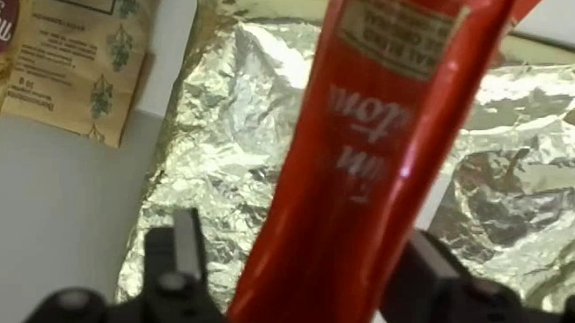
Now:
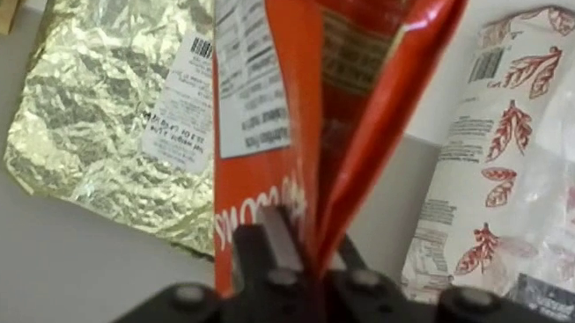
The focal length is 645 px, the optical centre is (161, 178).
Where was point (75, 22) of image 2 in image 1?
[203, 137]
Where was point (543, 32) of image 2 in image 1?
out of view
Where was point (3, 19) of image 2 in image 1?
[112, 129]
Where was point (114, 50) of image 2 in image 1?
[254, 171]
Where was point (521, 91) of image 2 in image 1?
out of view
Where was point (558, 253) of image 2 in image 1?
out of view
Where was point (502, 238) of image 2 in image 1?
out of view
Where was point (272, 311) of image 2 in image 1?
on the gripper
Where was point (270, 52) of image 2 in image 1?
out of view
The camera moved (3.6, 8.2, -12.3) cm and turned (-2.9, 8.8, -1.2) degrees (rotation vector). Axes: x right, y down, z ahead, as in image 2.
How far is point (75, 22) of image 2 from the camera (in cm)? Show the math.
In image 1: (203, 137)
Lens distortion: small
Without the rotation = (203, 137) rotated by (2.9, -8.8, 1.2) degrees = (105, 104)
Disparity in y = 104 - 22 = 82 px
Pixels from centre = 104 - 178 = -74 px
Depth = (focal length · move down - pixels from centre · move ahead) / disparity = (645 · 8.2 - (-74) · (-12.3)) / 82 = (5289 - 910.2) / 82 = 4378.8 / 82 = 53.4 cm
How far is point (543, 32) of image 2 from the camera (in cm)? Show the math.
In image 1: out of view, so can't triangulate
Estimated depth ≈ 44.8 cm
